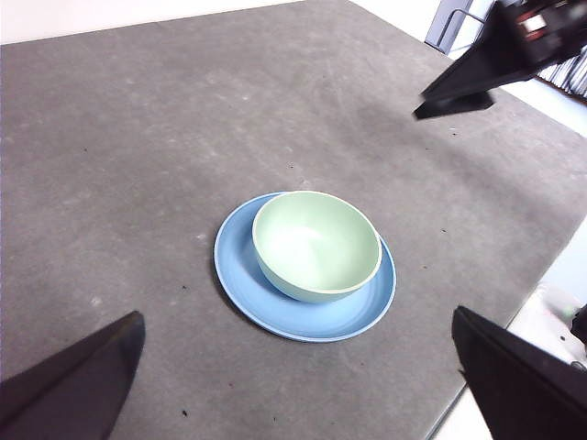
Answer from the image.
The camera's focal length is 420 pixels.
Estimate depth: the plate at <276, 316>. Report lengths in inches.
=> 16.3
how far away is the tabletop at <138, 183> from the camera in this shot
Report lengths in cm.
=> 50.6
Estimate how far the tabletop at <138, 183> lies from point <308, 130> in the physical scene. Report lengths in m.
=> 0.277
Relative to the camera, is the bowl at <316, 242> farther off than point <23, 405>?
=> yes
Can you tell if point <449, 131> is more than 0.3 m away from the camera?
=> yes
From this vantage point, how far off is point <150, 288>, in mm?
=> 414
